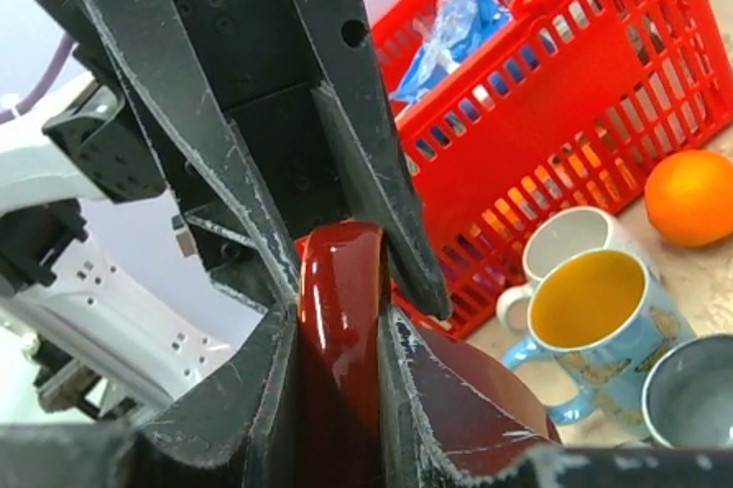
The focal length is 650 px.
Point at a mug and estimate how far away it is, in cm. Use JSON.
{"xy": [722, 390], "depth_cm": 39.2}
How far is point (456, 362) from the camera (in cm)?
14.8
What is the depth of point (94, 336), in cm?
56.9
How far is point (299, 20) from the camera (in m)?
0.183
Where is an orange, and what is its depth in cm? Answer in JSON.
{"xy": [692, 191], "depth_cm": 49.3}
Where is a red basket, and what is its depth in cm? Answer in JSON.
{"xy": [605, 78], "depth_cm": 53.6}
